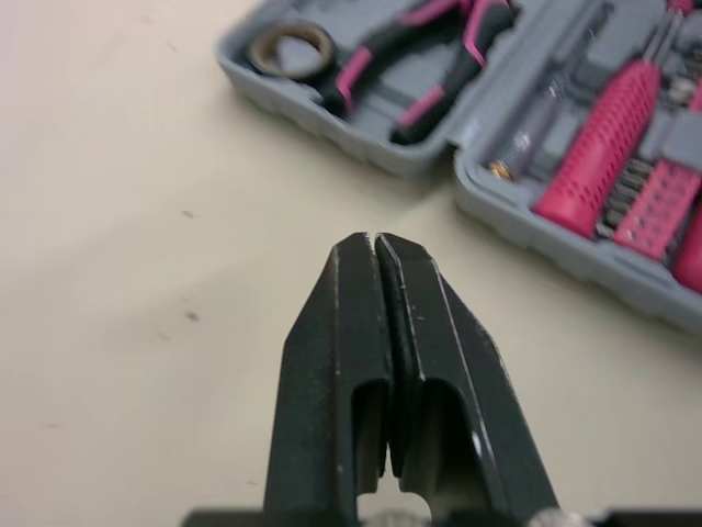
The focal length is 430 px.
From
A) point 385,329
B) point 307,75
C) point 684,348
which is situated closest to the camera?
point 385,329

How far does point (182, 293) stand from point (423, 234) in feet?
0.330

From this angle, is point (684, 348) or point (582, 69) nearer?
point (684, 348)

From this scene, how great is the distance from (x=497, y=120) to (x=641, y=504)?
0.496 feet

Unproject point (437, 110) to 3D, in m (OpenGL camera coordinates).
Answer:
(0.038, 0.068, -0.191)

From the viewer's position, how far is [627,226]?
153mm

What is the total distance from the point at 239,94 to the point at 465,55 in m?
0.113

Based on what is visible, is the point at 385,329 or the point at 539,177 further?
the point at 539,177

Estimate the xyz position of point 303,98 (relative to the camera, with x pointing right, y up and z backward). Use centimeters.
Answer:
(-2.2, 7.5, -19.6)

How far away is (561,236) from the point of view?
0.155 meters

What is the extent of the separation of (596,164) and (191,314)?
0.562 ft

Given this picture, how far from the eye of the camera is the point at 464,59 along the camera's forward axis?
0.663 feet

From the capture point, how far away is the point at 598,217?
0.533 feet

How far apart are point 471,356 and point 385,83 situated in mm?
182

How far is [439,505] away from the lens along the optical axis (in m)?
0.062

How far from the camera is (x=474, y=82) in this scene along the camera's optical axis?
0.199 meters

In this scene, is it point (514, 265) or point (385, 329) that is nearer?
point (385, 329)

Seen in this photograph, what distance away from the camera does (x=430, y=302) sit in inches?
2.67

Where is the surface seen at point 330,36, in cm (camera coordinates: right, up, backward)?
(-1.1, 11.7, -22.2)

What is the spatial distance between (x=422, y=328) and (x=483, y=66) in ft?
0.597

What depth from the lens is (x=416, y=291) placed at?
69mm

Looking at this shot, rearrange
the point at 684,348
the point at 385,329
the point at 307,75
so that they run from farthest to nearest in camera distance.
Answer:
the point at 307,75 > the point at 684,348 > the point at 385,329

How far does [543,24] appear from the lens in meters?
0.216
